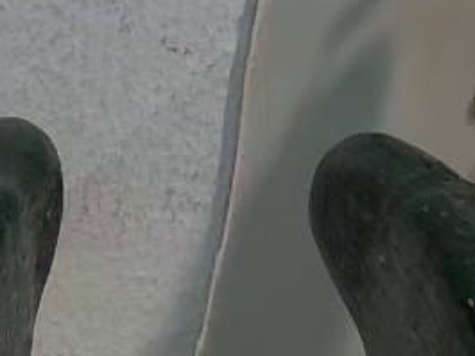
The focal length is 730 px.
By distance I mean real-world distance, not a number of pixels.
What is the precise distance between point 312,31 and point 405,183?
0.09m

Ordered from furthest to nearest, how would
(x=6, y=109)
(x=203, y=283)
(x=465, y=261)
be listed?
(x=203, y=283), (x=6, y=109), (x=465, y=261)

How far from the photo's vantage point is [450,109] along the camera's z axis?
0.19 m

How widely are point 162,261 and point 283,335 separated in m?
0.04

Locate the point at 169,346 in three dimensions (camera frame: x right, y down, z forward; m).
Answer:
(-0.018, 0.043, 0.193)

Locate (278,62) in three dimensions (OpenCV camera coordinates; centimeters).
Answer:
(0.9, -2.6, 16.6)

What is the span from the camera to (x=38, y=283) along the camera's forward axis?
9.1 cm

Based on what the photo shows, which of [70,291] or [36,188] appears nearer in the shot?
[36,188]

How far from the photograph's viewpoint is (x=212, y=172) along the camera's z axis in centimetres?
17.3

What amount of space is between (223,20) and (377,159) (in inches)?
2.79

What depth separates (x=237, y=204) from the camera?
18.0 cm

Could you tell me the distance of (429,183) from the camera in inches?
3.36

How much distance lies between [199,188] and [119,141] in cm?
2.4

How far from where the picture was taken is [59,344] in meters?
0.18

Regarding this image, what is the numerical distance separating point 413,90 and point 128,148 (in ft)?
0.23

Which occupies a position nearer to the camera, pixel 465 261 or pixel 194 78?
pixel 465 261

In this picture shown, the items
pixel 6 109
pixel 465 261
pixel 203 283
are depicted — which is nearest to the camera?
pixel 465 261

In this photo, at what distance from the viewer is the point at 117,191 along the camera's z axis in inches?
6.52

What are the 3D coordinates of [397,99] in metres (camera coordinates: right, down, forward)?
(0.038, -0.019, 0.181)

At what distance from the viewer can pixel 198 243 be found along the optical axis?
181 mm

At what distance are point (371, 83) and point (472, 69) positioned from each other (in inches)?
1.06

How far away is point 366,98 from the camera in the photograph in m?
0.18
